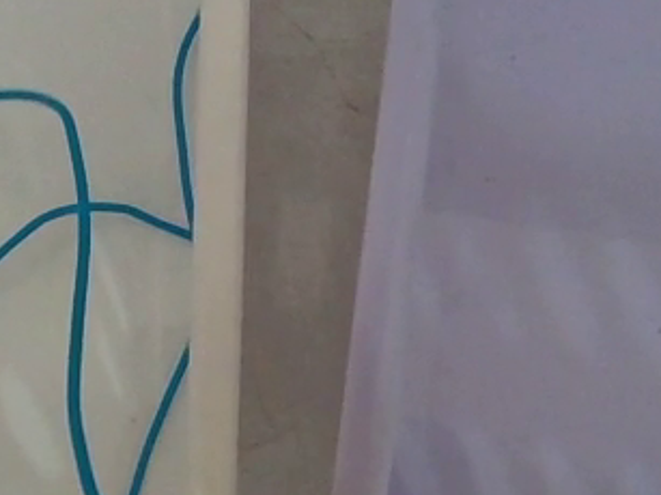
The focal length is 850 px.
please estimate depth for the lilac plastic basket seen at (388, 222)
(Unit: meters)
Depth: 0.177 m.
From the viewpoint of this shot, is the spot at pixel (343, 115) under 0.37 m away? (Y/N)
Y.
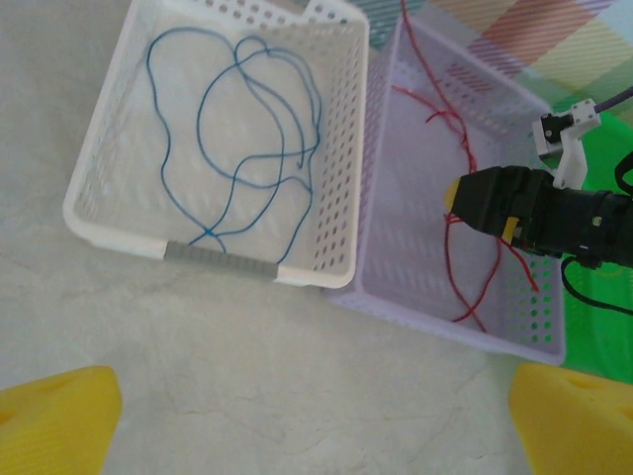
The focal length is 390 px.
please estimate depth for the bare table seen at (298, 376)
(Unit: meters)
Depth: 0.355 m.
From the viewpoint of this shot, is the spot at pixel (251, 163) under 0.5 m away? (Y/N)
Y.
